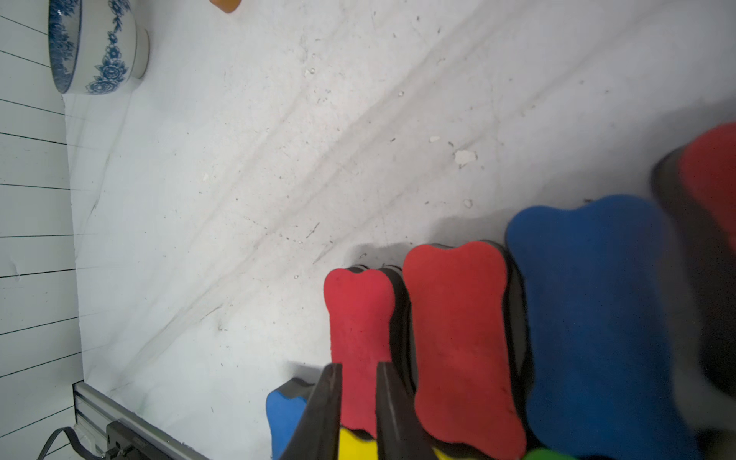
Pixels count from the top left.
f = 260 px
Which object lies further away from the lens, pixel column 146, row 271 or pixel column 311, row 420? Answer in a sentence.
That would be pixel column 146, row 271.
Where along the depth axis is pixel column 380, row 50, counting from the camera? Roughly is fine. Tell me briefly.
Roughly 13 centimetres.
Checking: how far is pixel column 446, row 150 from my camera right now? Roughly is fine. Tell me briefly.
Somewhere near 11 centimetres.
What distance is pixel column 89, row 168 from the camera at? Roughly is fine. Answer in a sentence.
That's 39 centimetres.
Pixel column 78, row 212 or pixel column 272, row 382, farther from camera? Answer in a sentence.
Pixel column 78, row 212 is further.
